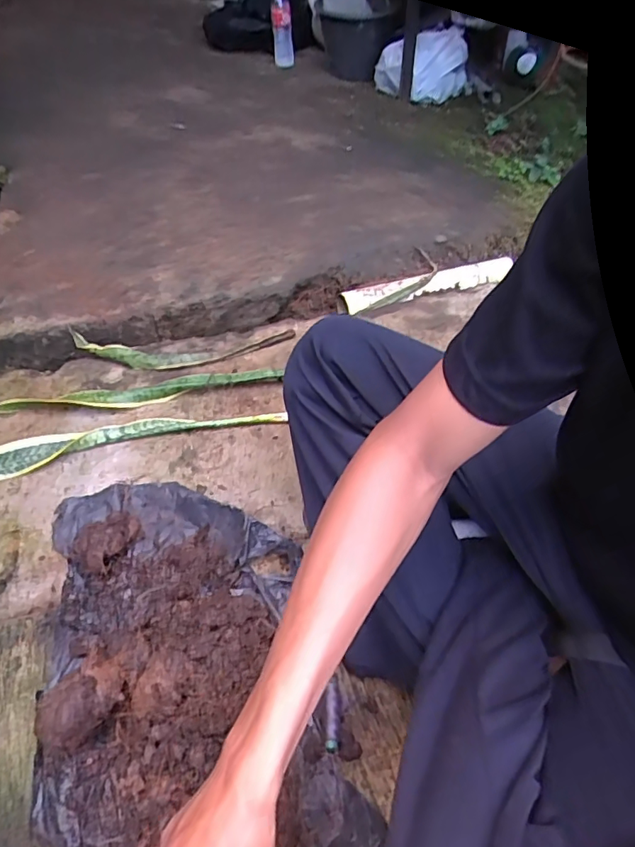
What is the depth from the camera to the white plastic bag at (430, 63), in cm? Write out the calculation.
Opposite edges: (375, 66), (466, 66)
Physical span across the view: about 24.6 cm
Span in the image = 466 - 375 = 91 px
Focal length: about 520 px
Depth = focal length * physical span / span in the image = 520 * 24.6 / 91 = 140.6 cm
